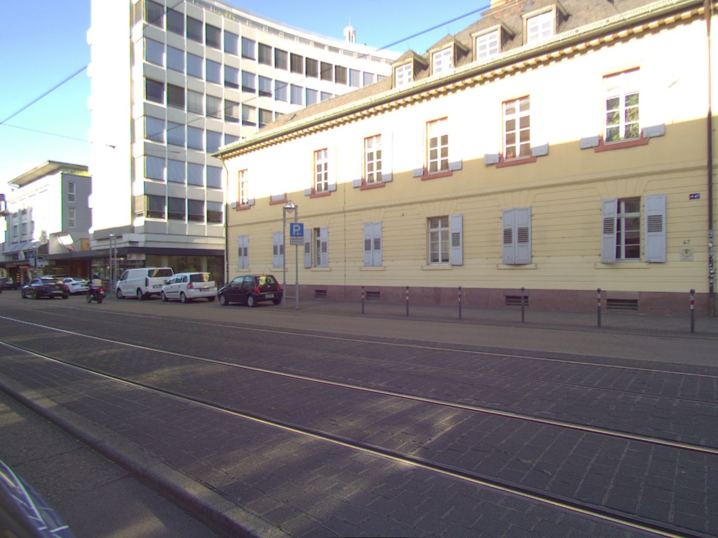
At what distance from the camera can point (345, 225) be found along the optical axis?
872 inches

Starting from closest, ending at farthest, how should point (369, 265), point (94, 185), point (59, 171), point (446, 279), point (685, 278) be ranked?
point (685, 278) → point (446, 279) → point (369, 265) → point (94, 185) → point (59, 171)

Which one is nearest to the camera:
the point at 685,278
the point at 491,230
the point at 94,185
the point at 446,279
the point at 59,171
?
the point at 685,278

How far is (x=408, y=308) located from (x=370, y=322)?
4363 mm

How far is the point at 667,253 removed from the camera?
13148 mm

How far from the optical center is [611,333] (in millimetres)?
10635

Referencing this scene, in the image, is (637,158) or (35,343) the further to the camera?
(637,158)

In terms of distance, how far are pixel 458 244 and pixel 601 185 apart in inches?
219

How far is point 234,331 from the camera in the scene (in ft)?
37.3

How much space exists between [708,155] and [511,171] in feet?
19.5

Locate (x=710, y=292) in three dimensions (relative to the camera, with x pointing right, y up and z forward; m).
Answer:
(10.12, -0.66, 12.47)

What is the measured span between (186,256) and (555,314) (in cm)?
3284

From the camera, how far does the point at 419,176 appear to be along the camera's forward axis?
62.9 ft

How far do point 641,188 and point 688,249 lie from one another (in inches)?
88.9

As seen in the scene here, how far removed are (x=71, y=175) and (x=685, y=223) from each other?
60479 mm

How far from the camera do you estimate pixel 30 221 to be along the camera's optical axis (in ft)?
199

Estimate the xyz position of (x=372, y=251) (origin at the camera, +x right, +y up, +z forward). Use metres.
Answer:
(0.67, 0.81, 20.98)

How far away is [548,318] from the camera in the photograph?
13.5 m

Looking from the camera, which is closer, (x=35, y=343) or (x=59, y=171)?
(x=35, y=343)

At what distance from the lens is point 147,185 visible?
3823 centimetres

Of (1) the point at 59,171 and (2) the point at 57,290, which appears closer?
(2) the point at 57,290

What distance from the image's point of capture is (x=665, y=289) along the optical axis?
43.4 feet

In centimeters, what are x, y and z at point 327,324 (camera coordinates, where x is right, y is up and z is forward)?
(-93, -165, 1362)
